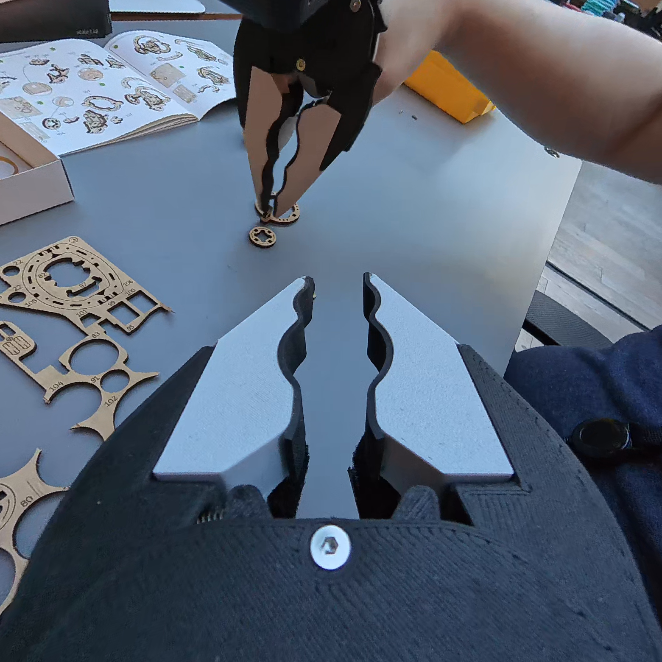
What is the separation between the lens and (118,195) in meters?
0.258

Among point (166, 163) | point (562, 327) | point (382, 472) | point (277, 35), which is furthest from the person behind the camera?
point (562, 327)

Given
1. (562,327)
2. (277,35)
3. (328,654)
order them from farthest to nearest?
(562,327) → (277,35) → (328,654)

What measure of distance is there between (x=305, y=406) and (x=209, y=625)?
0.171 metres

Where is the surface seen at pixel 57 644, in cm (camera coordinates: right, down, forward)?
(-3.3, 3.8, 4.5)

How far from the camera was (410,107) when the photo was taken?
1.731 feet

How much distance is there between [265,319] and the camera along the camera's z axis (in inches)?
4.19

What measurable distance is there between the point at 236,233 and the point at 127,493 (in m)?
0.240

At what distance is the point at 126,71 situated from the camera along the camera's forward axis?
0.328 meters

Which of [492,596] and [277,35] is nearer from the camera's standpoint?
[492,596]

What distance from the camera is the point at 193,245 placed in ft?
0.837

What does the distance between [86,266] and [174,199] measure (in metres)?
0.090

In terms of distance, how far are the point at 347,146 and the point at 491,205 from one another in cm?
29.2

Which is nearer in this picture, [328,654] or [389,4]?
[328,654]

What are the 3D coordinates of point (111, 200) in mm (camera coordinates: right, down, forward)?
(-163, -99, 254)

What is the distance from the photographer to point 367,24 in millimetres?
174

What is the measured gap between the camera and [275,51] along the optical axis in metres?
0.198

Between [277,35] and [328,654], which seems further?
[277,35]

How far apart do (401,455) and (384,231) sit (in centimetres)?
29.7

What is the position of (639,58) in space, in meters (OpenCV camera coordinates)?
(0.222, -0.196, 0.226)

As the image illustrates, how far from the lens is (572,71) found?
233 millimetres

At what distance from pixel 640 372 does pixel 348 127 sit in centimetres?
26.2

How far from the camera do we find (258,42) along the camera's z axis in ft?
0.649
